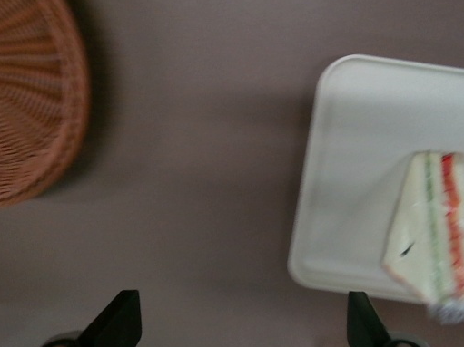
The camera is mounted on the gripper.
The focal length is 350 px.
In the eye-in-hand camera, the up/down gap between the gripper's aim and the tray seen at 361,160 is 4.0 centimeters up.
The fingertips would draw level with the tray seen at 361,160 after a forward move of 21.2 centimeters.
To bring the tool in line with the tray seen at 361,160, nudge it right.
